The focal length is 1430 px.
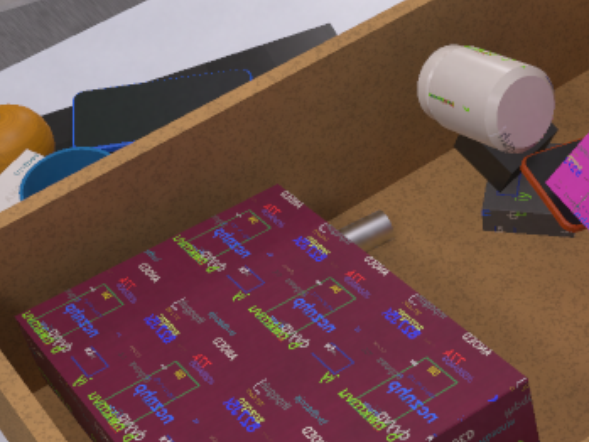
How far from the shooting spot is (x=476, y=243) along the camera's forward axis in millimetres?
1143

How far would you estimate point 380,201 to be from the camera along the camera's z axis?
1187 millimetres

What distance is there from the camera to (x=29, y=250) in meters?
1.012

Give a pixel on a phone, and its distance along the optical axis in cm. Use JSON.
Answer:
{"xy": [144, 107], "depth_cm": 128.7}

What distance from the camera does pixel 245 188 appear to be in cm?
109.8

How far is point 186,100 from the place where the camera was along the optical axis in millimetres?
1286

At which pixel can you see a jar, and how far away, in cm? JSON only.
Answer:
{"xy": [486, 97], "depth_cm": 100.7}

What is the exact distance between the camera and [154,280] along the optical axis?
0.997m

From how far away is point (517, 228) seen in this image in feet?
3.739
